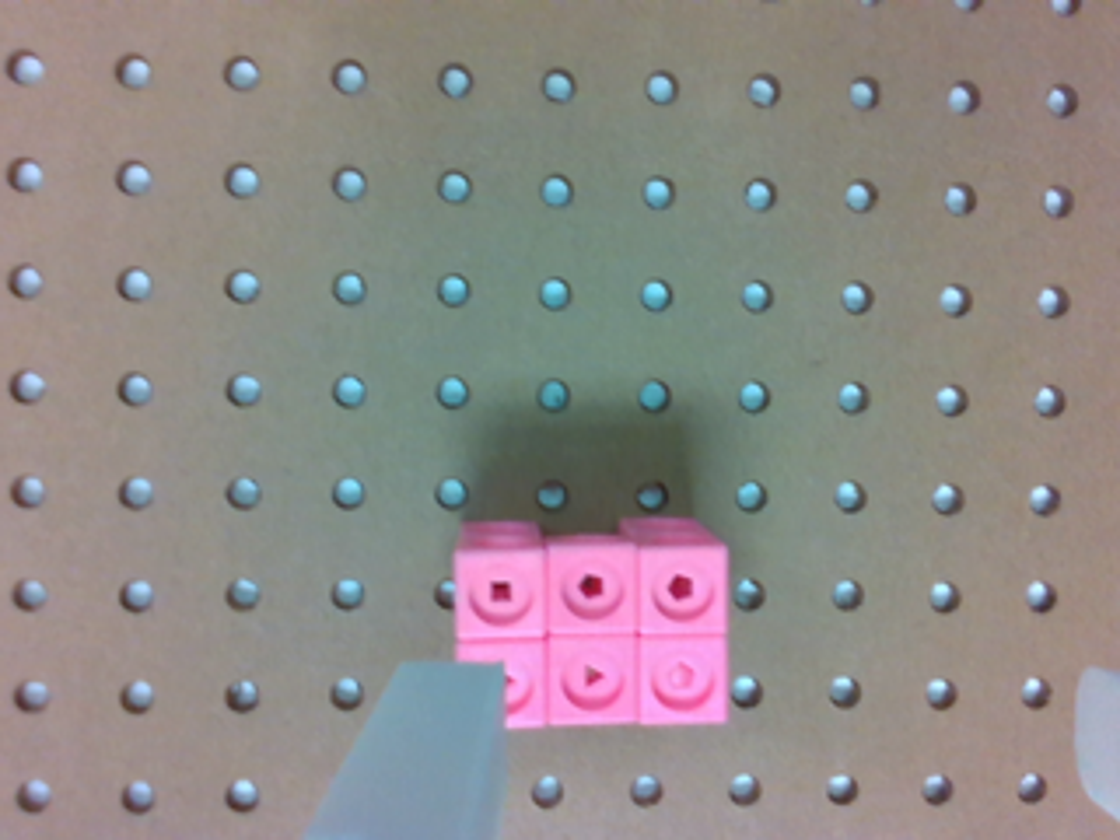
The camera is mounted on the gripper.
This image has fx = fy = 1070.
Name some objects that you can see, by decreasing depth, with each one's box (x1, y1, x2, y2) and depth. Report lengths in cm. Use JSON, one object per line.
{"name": "pink plastic block", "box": [546, 536, 637, 637], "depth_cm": 23.9}
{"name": "pink plastic block", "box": [637, 637, 728, 724], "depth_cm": 23.7}
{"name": "pink plastic block", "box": [546, 637, 637, 724], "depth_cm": 23.4}
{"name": "pink plastic block", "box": [620, 518, 728, 637], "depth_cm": 23.2}
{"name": "pink plastic block", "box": [455, 640, 546, 728], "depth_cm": 23.1}
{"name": "pink plastic block", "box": [455, 522, 546, 640], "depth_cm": 23.0}

